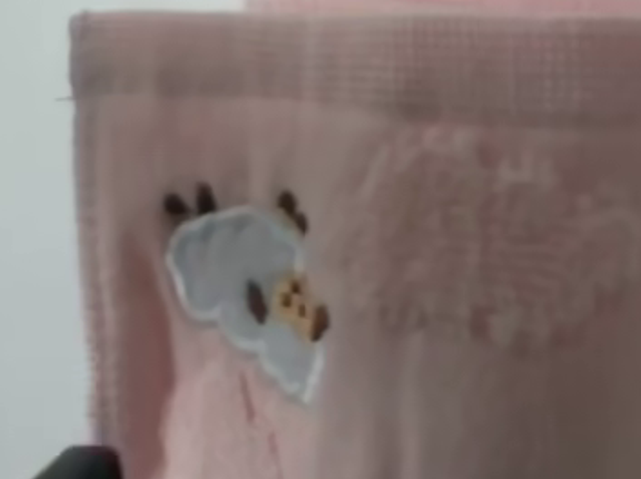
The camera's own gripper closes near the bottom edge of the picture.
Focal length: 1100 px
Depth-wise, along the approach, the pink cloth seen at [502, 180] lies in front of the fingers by 3.5 cm.
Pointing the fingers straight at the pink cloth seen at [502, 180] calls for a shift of 1.6 cm right and 2.0 cm up.
